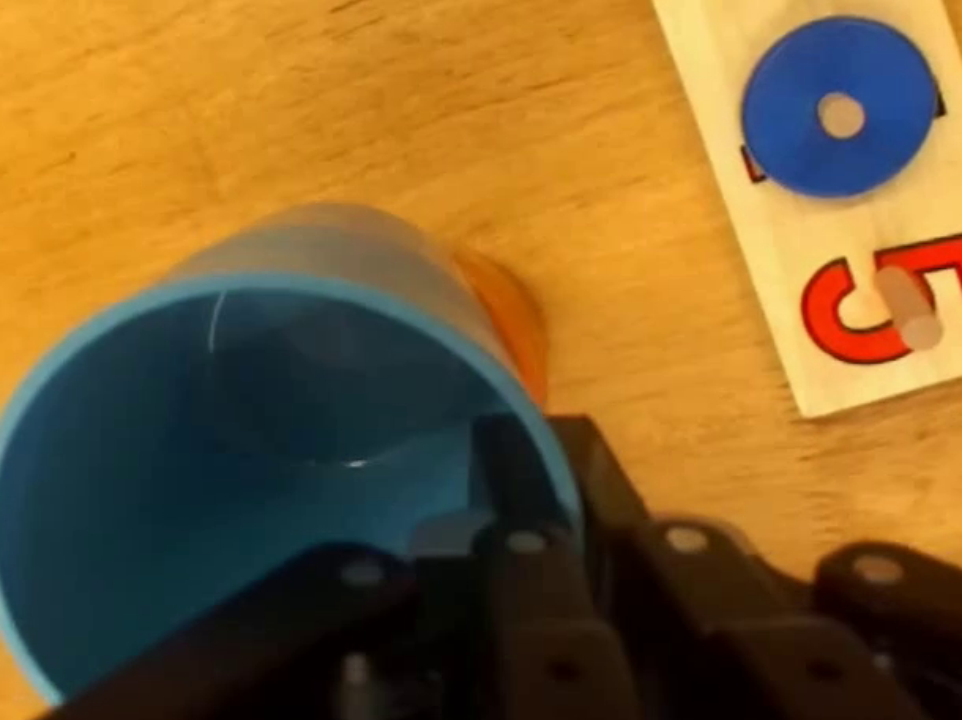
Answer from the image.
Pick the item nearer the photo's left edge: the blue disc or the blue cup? the blue cup
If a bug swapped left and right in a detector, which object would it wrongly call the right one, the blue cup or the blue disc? the blue cup
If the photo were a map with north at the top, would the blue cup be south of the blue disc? yes
